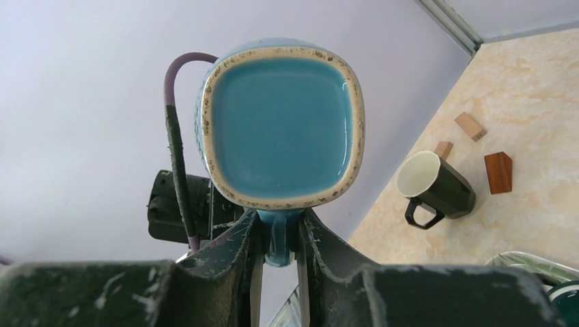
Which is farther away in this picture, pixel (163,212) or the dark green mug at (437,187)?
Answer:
The dark green mug at (437,187)
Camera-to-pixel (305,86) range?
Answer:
0.090 m
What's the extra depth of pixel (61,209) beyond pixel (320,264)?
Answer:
0.533 m
